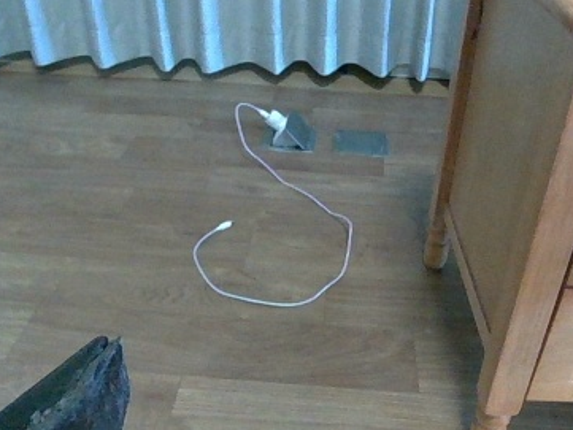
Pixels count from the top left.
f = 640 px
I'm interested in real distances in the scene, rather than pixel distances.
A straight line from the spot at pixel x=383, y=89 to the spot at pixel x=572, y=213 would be 128 cm long.
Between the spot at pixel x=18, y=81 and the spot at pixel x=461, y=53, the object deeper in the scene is the spot at pixel x=18, y=81.
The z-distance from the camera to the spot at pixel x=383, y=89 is 173 cm.
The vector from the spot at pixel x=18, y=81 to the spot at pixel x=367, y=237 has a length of 115 cm.
